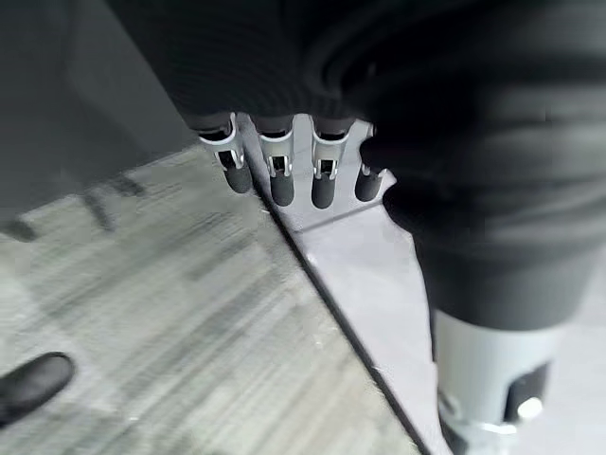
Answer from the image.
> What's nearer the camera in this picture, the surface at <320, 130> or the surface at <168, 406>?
the surface at <320, 130>
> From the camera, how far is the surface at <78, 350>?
45.2 centimetres
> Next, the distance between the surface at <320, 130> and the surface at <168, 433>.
57.6 centimetres
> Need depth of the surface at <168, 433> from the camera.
49.8 centimetres
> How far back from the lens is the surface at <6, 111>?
19.8 centimetres
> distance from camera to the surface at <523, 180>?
4.9 centimetres
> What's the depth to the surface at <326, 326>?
73.9 centimetres
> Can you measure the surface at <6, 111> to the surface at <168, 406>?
48.1 centimetres
